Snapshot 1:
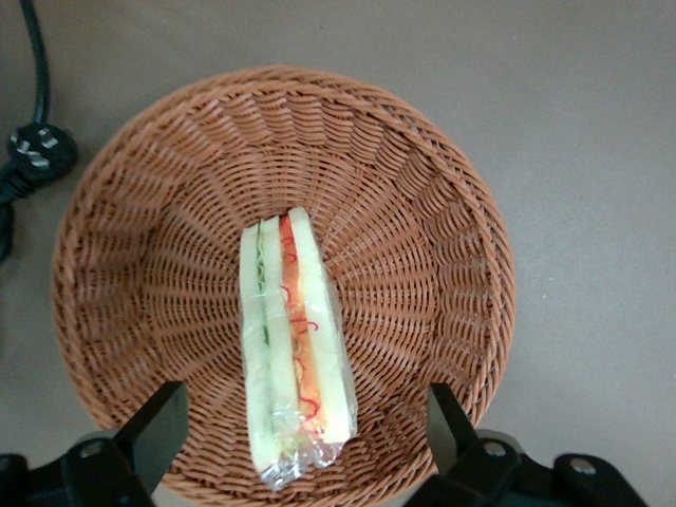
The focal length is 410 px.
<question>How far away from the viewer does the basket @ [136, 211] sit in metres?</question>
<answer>0.277</answer>
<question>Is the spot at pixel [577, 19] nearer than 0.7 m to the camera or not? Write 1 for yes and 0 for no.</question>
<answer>1</answer>
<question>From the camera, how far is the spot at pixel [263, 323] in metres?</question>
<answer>0.226</answer>
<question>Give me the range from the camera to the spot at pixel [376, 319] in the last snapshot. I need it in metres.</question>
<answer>0.294</answer>
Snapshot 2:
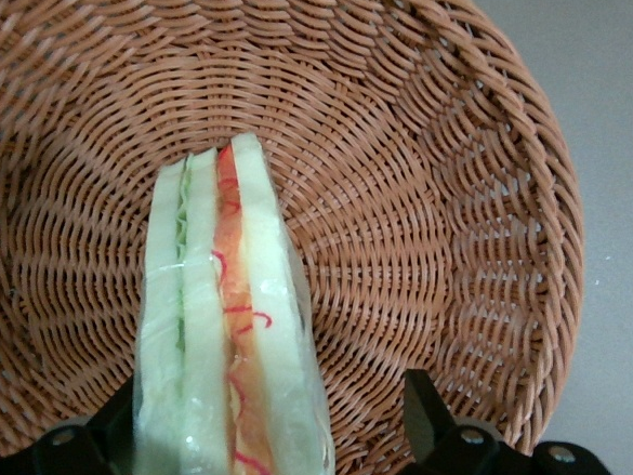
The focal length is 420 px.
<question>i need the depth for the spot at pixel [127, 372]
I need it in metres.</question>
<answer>0.207</answer>
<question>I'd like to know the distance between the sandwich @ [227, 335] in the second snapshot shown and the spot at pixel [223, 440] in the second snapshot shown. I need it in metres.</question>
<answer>0.029</answer>
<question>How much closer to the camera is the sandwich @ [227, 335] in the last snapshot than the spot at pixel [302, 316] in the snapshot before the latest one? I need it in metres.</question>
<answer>0.099</answer>
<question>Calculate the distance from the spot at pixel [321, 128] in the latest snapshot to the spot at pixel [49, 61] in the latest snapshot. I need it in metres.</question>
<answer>0.119</answer>
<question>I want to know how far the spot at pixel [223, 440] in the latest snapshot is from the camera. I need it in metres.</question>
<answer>0.109</answer>
